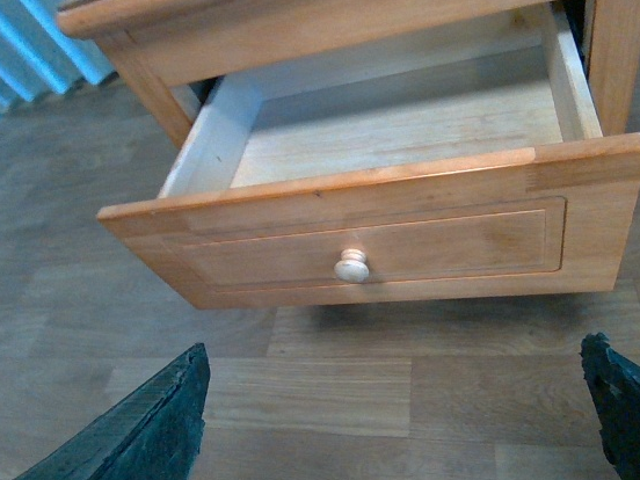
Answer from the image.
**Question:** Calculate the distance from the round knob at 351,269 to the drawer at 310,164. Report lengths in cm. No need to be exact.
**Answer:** 19

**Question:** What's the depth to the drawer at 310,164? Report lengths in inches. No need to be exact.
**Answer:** 19

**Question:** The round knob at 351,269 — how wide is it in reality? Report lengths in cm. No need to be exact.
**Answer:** 2

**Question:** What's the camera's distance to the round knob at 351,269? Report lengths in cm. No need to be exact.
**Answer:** 33

